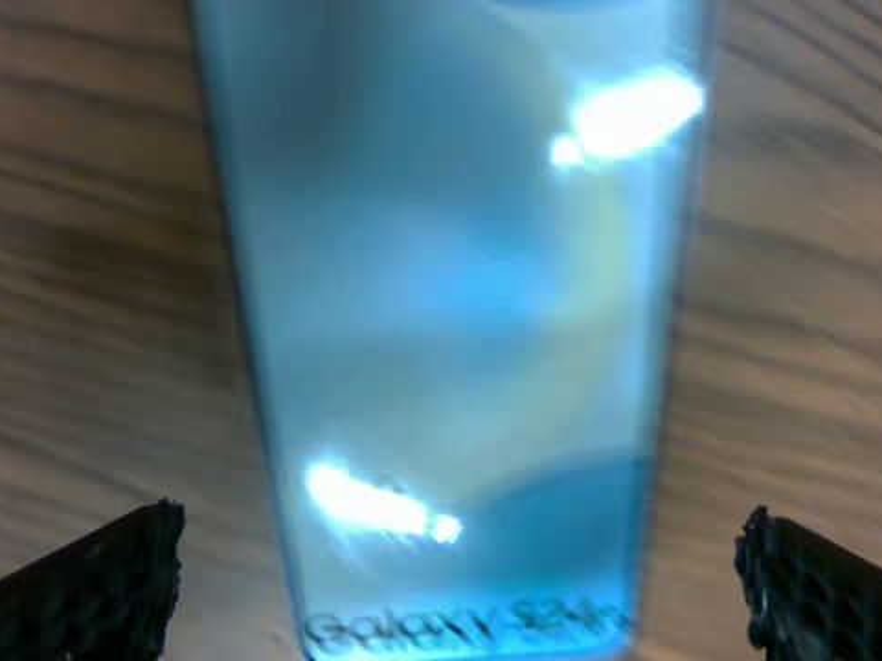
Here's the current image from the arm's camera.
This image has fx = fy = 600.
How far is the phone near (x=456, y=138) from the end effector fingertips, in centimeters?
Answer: 6.4 centimeters.
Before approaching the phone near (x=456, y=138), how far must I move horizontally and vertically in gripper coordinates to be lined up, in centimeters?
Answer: Left 0.1 centimeters, then up 5.8 centimeters.
